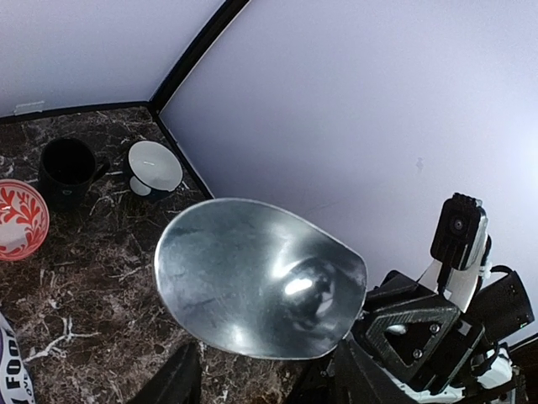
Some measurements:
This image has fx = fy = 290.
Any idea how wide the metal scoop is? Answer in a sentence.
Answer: I'd estimate 5.6 centimetres.
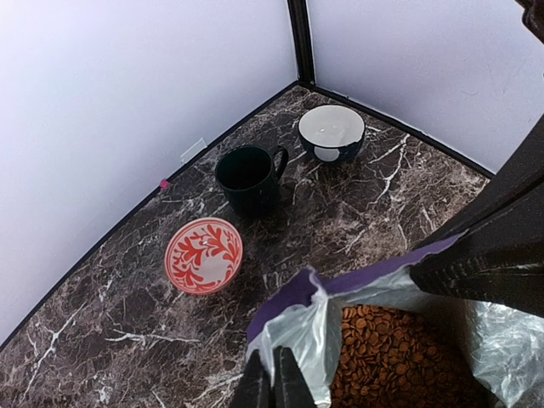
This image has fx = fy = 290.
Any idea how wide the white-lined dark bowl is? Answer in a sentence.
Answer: I'd estimate 10.5 centimetres.
